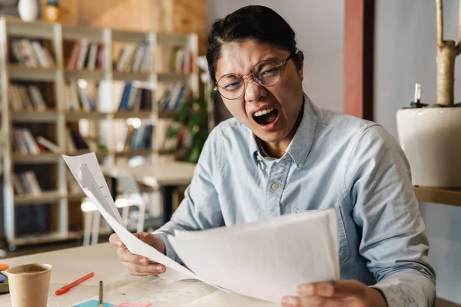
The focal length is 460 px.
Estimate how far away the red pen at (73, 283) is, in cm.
106.6
